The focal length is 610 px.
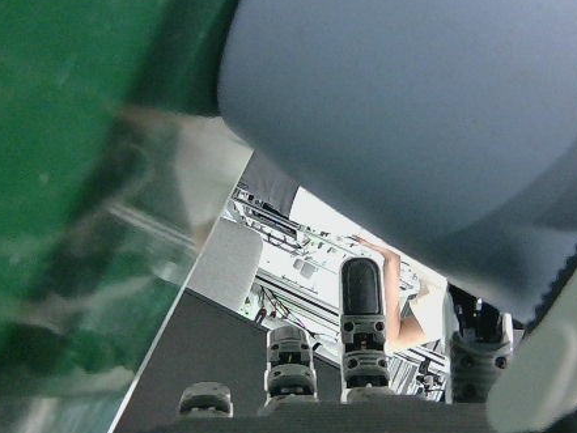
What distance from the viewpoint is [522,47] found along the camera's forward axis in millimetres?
107

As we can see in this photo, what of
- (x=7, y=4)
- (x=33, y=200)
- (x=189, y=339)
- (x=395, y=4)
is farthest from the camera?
(x=189, y=339)

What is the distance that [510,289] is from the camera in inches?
4.66

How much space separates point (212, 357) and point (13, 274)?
455 mm

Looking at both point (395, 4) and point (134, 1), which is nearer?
point (134, 1)

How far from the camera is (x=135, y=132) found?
0.116 metres

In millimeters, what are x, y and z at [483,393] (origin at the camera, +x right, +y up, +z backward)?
(54, -49, -163)

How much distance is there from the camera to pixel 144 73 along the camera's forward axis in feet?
0.358

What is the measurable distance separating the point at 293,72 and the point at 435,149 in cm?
3.3

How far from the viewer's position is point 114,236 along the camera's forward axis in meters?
0.130

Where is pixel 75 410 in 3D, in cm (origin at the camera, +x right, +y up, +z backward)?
(-5.4, -5.0, -15.6)

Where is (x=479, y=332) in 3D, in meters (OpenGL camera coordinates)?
(0.054, -0.033, -0.167)

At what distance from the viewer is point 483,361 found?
0.165 metres

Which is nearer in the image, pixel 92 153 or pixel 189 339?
pixel 92 153

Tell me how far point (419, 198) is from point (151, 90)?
5.5 cm

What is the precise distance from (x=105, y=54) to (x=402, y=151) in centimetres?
5.5

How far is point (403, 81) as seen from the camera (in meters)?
0.114

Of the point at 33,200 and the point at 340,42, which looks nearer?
the point at 33,200

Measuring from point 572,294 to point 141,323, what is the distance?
5.21 inches

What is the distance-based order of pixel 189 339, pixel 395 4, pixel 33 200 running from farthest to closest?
1. pixel 189 339
2. pixel 395 4
3. pixel 33 200

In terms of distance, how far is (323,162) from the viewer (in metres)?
0.130

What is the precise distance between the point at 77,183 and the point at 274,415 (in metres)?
0.050

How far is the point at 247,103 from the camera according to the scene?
5.37 inches
